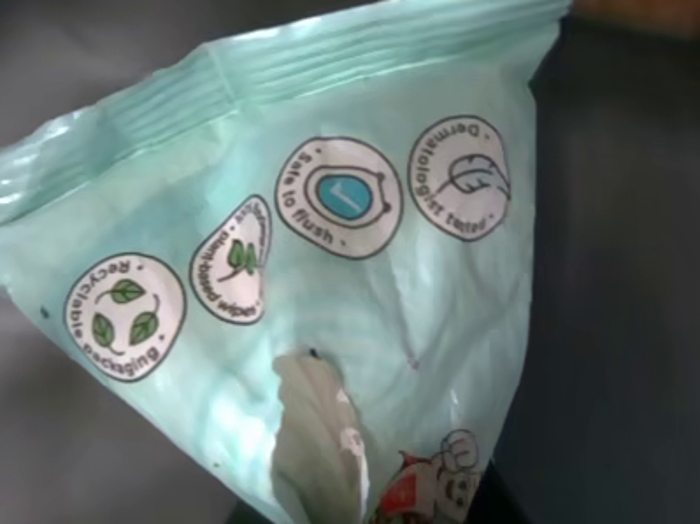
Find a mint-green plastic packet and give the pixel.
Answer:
[325,265]

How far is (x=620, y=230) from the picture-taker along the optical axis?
10.7 centimetres

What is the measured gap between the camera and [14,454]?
0.335ft

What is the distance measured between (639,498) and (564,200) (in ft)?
0.203

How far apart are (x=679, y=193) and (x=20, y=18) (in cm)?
13.3

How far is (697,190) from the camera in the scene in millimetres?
107

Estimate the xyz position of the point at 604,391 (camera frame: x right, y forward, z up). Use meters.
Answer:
(0.050, 0.108, -0.025)

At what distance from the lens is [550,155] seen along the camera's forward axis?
0.106 meters

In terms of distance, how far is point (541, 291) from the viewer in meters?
0.107

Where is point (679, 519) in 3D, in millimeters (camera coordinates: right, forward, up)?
(67, 110, -52)

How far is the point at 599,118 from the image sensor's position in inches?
4.18

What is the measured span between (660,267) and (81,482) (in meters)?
0.115

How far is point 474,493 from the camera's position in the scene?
7.3cm

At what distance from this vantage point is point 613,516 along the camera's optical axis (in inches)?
4.28

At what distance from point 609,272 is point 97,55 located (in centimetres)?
10.9
